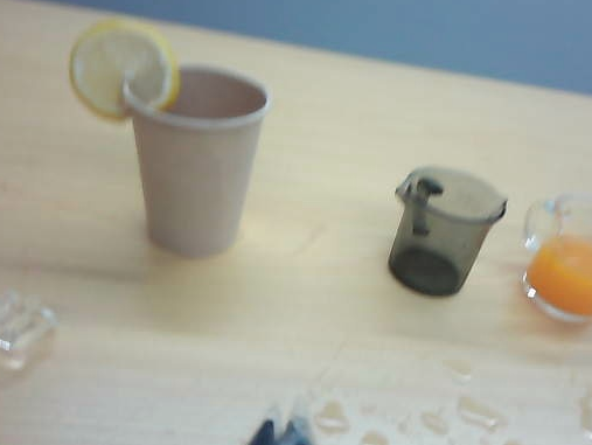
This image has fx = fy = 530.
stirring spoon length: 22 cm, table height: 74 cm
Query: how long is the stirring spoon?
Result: The stirring spoon is 22 cm long.
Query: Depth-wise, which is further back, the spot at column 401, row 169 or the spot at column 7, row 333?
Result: the spot at column 401, row 169
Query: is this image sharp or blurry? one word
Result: Blurry
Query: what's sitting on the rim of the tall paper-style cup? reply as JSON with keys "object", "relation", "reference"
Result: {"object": "lemon slice", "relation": "on", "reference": "rim of the tall cup"}
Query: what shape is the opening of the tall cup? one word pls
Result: Round
